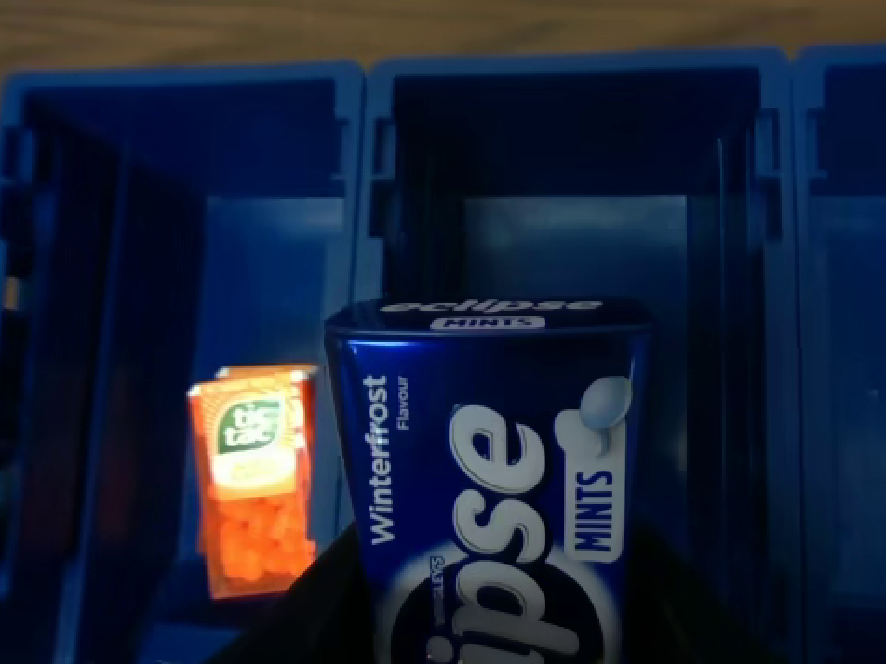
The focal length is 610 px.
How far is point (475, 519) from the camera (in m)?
0.068
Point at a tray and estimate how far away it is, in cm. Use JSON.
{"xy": [574, 73], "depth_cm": 14.5}
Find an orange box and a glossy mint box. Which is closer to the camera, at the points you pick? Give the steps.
Orange box: at (259, 488), depth ≈ 17.3 cm
Glossy mint box: at (490, 480), depth ≈ 6.7 cm
Comparison: 6.7 < 17.3
Closer: glossy mint box
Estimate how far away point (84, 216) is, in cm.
17.0
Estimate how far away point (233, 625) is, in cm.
18.9
